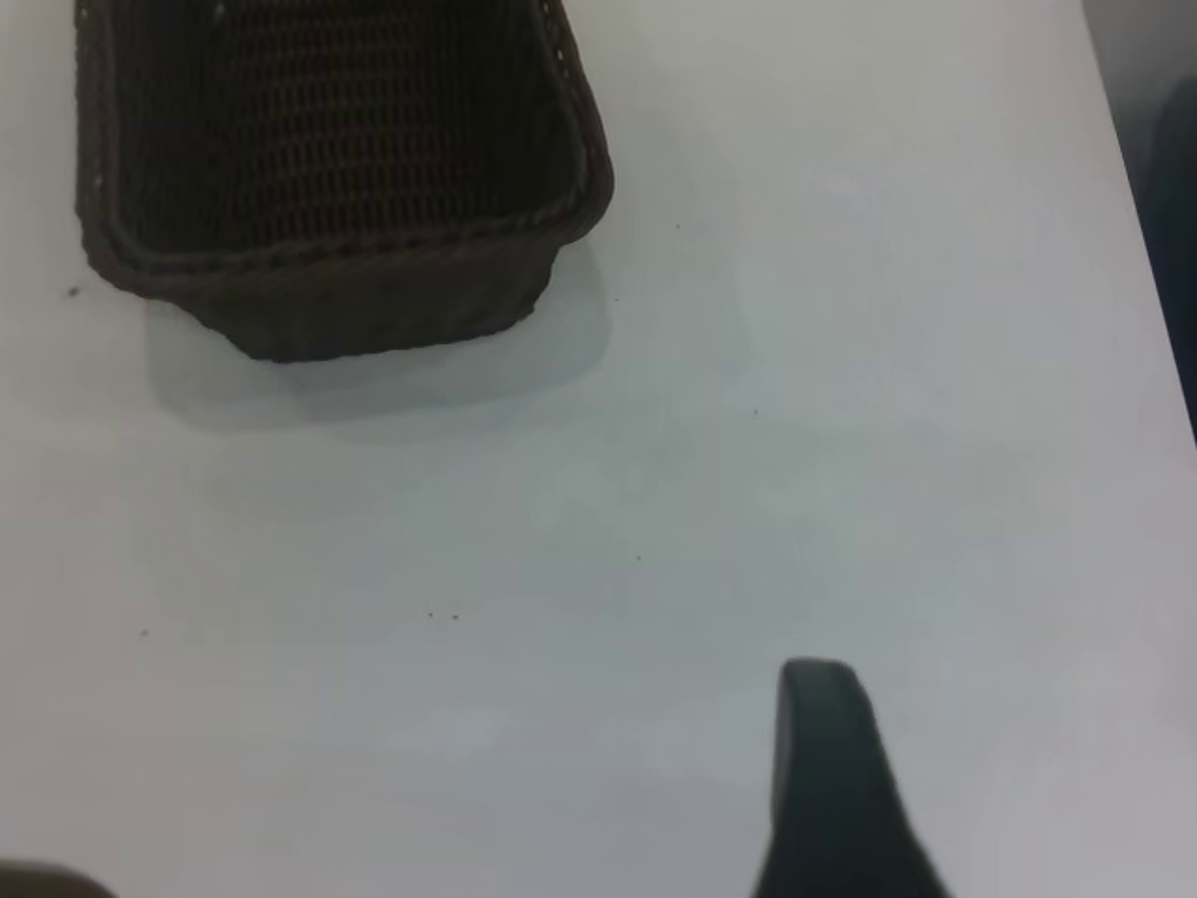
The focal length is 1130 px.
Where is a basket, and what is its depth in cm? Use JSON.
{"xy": [335, 171], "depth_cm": 55.7}
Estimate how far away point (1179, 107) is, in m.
0.689
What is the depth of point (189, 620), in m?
0.446
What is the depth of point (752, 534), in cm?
48.3
